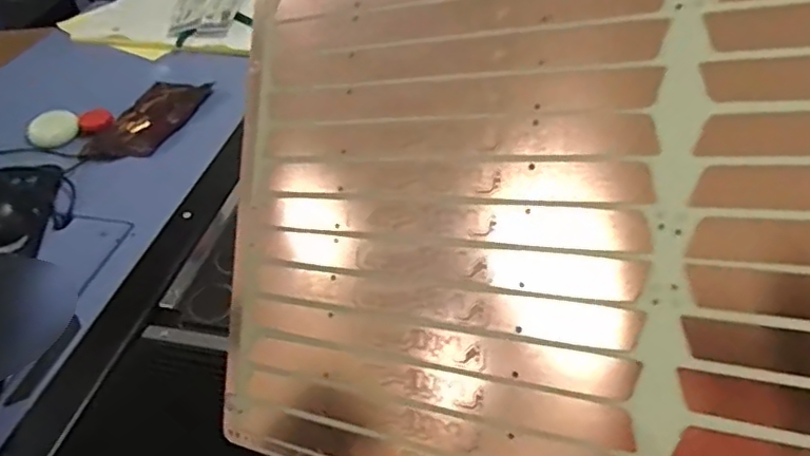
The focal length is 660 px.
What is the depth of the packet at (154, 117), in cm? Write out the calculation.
Endpoints: (79, 157), (213, 82)
Real size ≈ 17.6 cm
Apparent size = √((213 - 79)² + (157 - 82)²) = 154 px
Depth = focal length × real size / apparent size = 660 × 17.6 / 154 = 75.4 cm
